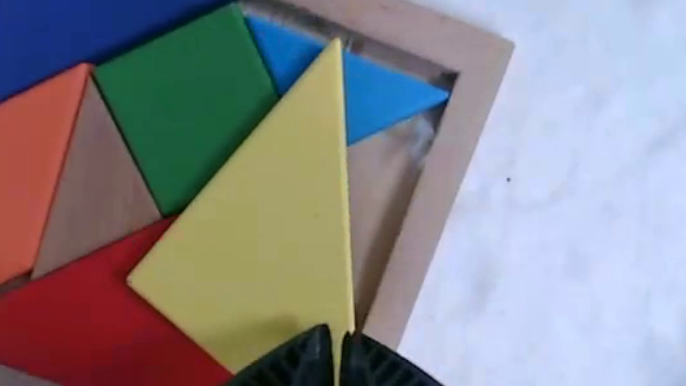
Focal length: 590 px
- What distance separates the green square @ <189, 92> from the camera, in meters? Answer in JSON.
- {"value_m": 0.147}
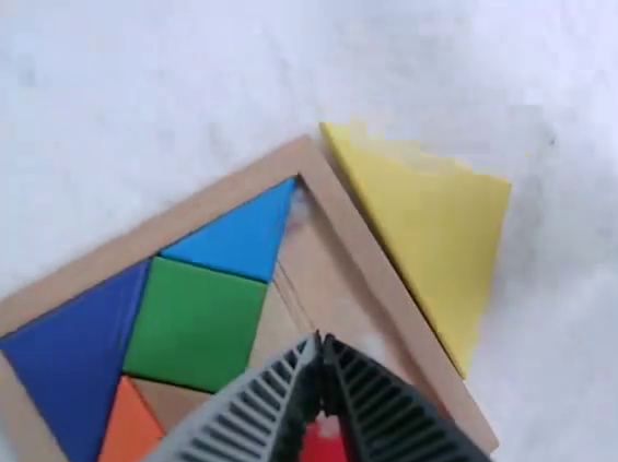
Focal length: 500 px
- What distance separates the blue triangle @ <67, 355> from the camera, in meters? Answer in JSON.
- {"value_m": 0.137}
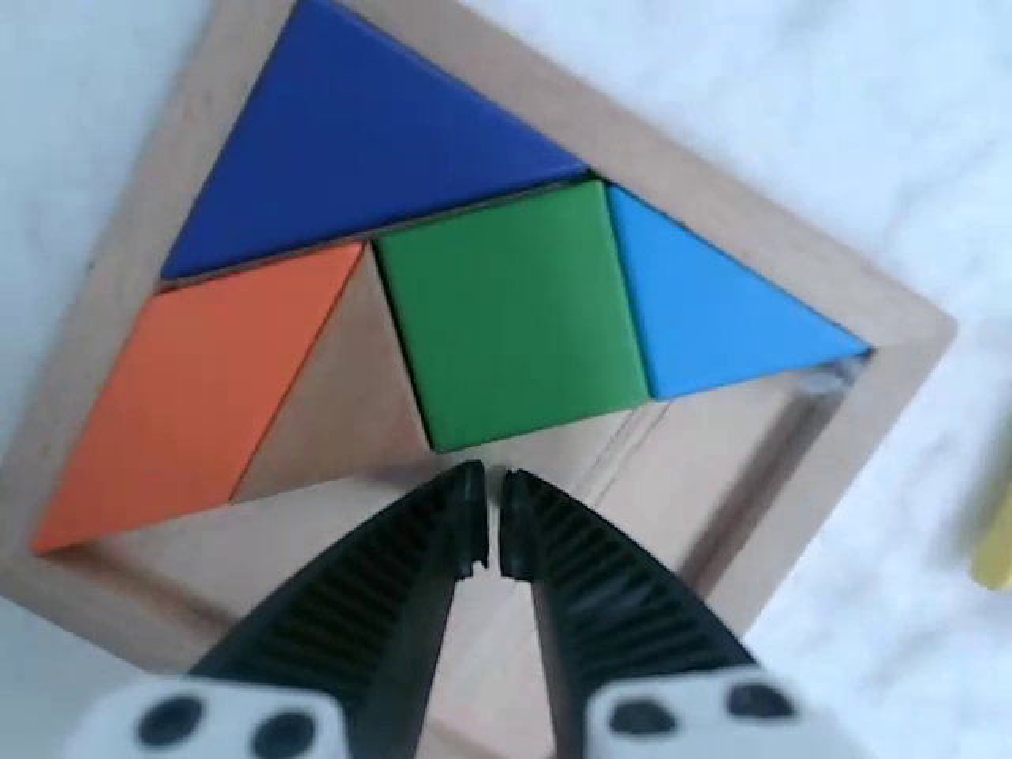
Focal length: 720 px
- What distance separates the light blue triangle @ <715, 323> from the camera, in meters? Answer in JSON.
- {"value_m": 0.116}
